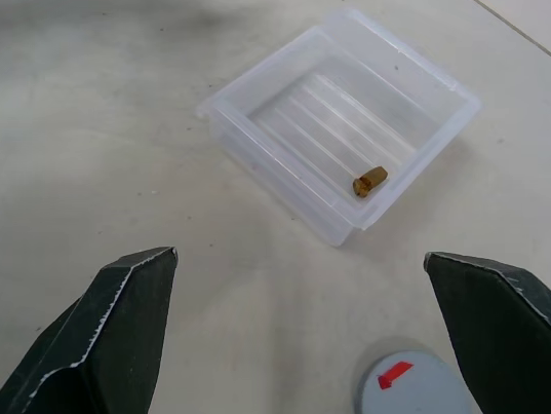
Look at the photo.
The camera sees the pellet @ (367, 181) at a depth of 8.6 inches.
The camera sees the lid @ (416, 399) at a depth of 6.8 inches.
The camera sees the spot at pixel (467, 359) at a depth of 3.3 inches.
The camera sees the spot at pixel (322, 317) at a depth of 7.4 inches.
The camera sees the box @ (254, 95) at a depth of 9.4 inches.
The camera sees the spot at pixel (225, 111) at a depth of 8.6 inches.
